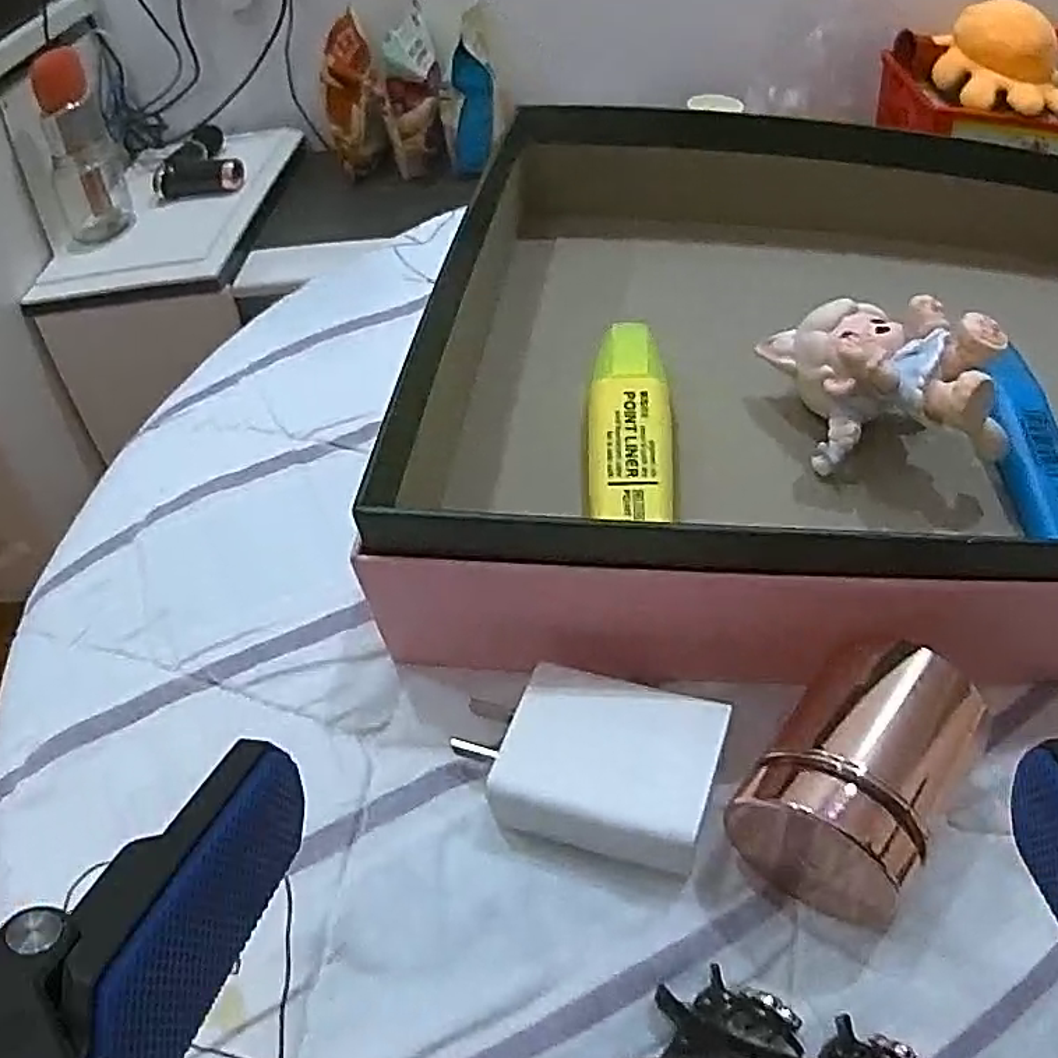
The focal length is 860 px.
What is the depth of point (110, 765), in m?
0.20
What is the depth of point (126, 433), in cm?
103.0
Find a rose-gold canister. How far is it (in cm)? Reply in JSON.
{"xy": [860, 782], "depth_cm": 16.7}
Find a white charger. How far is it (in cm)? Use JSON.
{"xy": [610, 789], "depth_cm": 18.5}
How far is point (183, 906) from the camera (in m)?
0.07
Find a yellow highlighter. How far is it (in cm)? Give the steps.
Position in the image: (630, 441)
Edges: (585, 422), (674, 422)
Size in the image = 674 - 585 = 89 px
Physical size: about 2.8 cm
Depth = focal length * physical size / size in the image = 860 * 2.8 / 89 = 27.1 cm
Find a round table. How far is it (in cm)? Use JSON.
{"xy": [224, 560], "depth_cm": 24.5}
